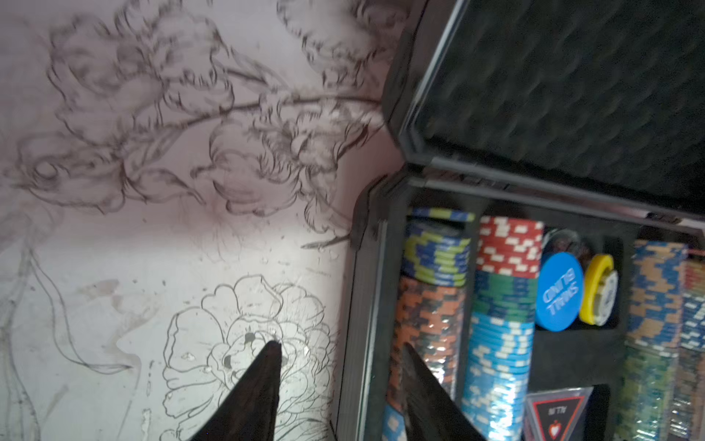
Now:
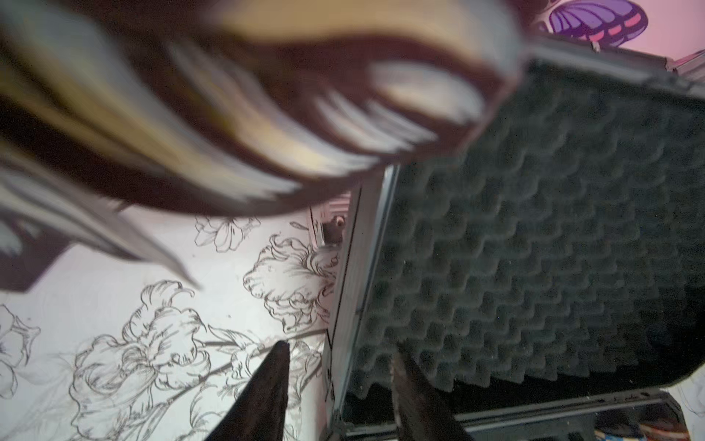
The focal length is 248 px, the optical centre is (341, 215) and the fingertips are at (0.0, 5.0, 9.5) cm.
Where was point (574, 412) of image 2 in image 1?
[623, 218]
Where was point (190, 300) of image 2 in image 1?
[207, 8]
